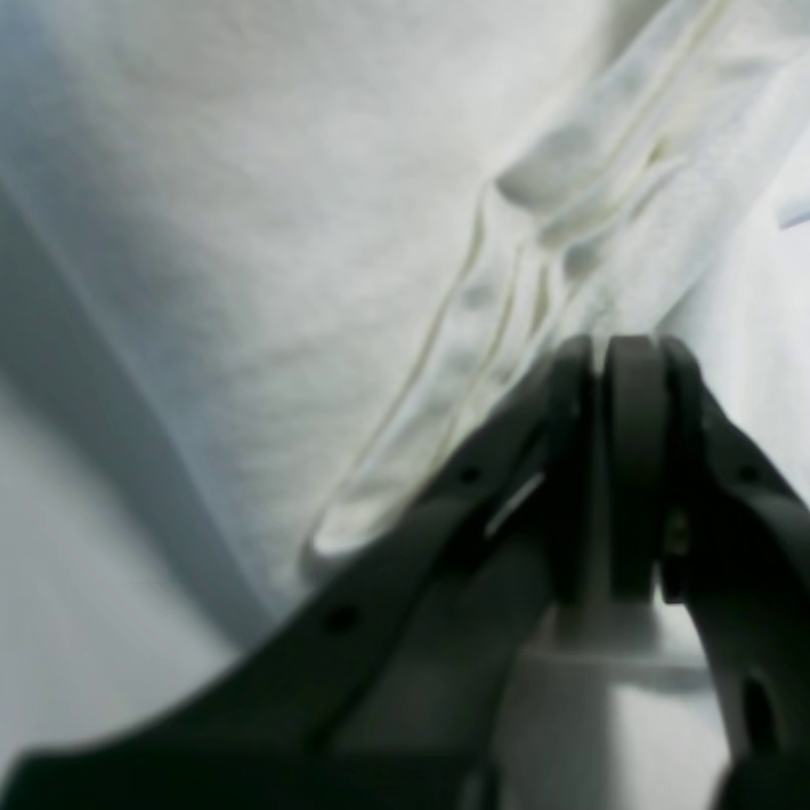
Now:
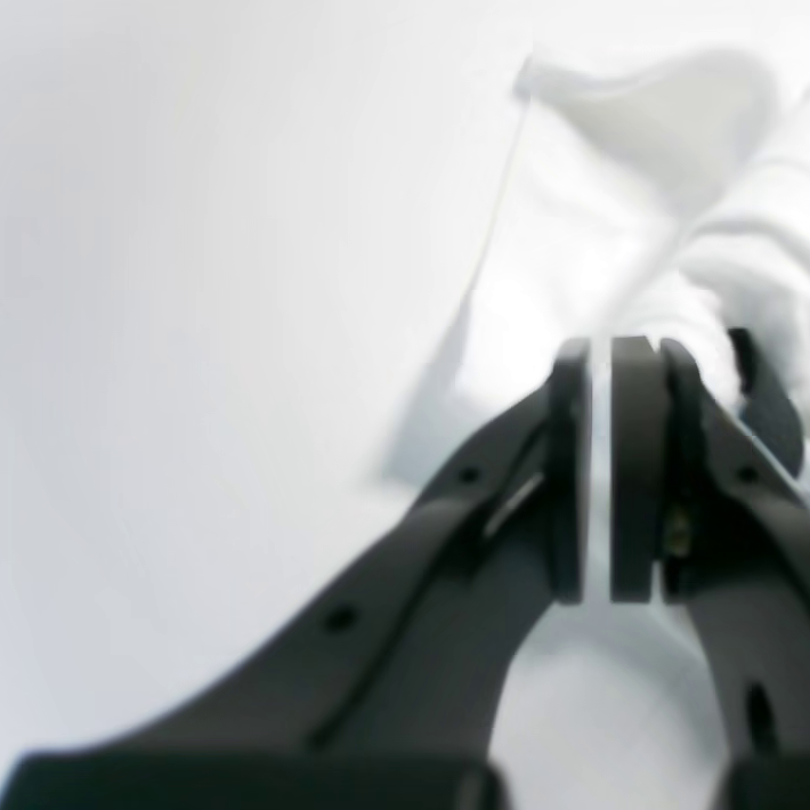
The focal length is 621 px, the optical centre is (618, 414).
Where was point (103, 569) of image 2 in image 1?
out of view
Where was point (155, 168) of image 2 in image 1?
out of view
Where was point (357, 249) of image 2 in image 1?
out of view
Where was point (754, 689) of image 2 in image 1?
on the gripper
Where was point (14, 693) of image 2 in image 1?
out of view
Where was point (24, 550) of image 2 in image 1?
out of view
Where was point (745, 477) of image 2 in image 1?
on the gripper
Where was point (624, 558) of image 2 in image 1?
on the gripper
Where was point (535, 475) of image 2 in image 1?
on the gripper
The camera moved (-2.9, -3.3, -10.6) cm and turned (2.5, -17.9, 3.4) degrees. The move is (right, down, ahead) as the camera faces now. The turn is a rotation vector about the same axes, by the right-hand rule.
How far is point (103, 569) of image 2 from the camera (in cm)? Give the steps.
Same point in image 1: out of view, so can't triangulate
Estimated depth ≈ 16.3 cm
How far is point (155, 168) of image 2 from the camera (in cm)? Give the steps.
Same point in image 1: out of view, so can't triangulate
Estimated depth ≈ 19.5 cm
